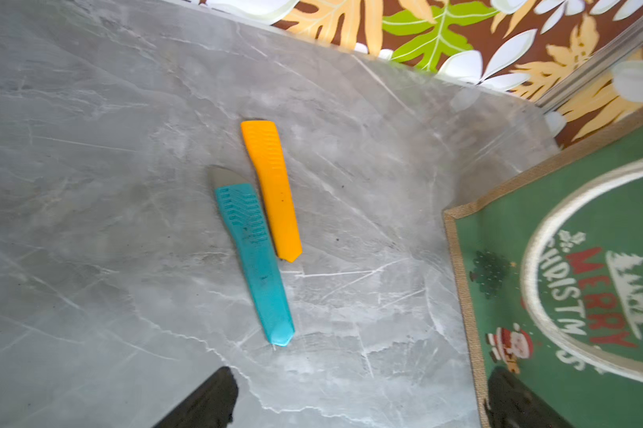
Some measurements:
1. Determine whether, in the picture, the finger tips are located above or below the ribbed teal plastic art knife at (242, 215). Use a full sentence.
In the picture, the finger tips are below the ribbed teal plastic art knife at (242, 215).
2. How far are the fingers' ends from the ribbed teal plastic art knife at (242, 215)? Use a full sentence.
The ribbed teal plastic art knife at (242, 215) sits 188mm from the gripper's fingertips.
